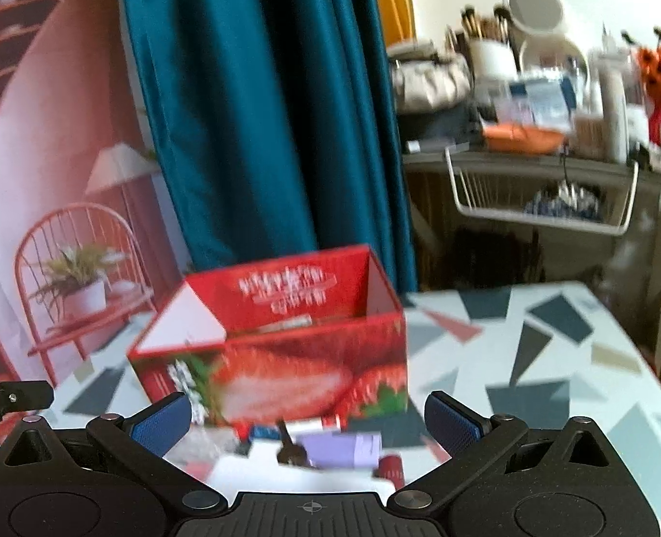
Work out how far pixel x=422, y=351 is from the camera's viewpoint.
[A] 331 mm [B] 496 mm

B

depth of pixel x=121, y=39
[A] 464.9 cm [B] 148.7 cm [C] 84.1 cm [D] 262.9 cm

C

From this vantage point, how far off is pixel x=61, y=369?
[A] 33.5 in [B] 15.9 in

A

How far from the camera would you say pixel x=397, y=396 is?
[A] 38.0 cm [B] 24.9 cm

A

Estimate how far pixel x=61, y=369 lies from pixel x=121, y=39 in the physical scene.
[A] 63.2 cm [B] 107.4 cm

B

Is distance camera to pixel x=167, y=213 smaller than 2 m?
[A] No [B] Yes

B

